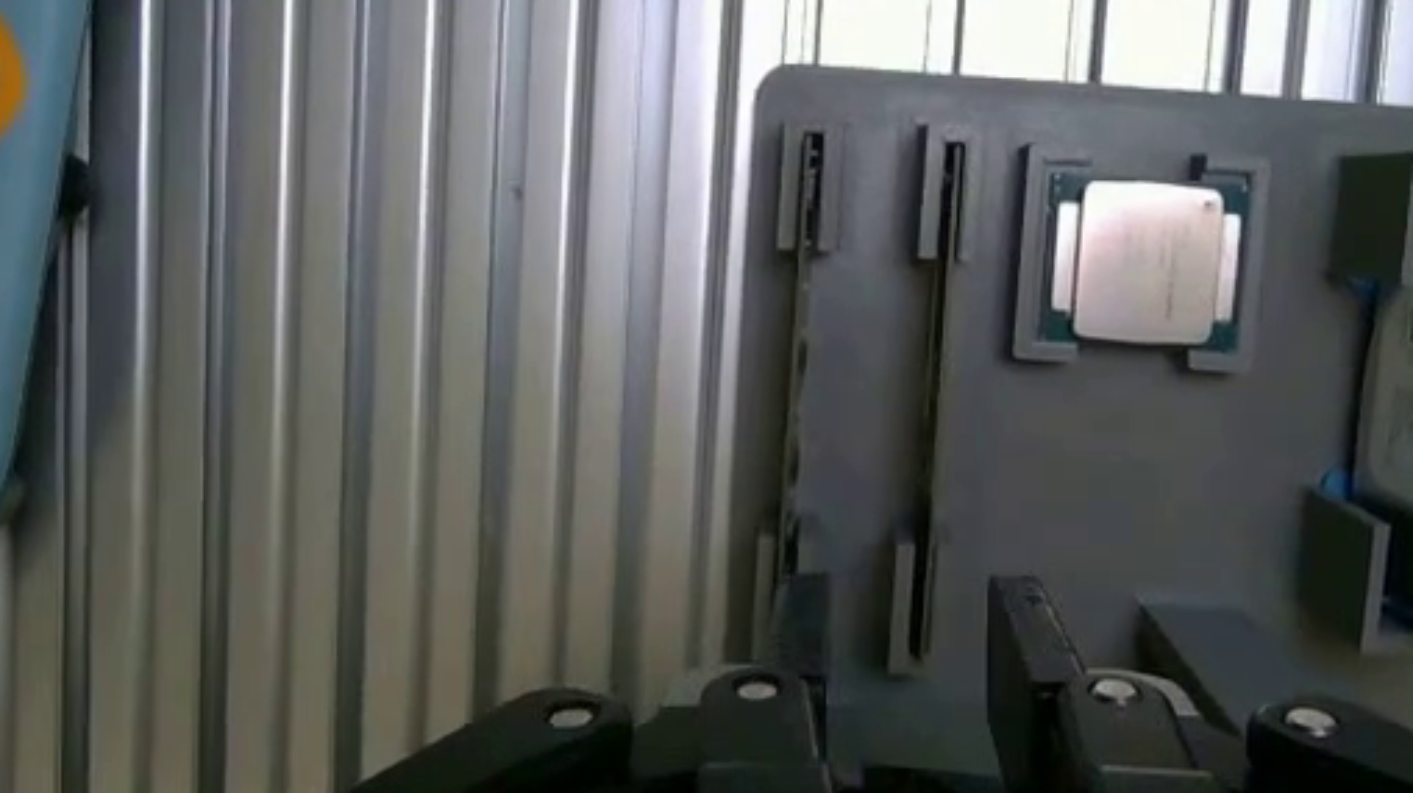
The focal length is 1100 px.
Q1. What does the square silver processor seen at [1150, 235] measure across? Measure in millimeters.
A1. Somewhere near 38 mm.

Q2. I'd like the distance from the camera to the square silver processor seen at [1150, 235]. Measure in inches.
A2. The depth is 11.3 in.

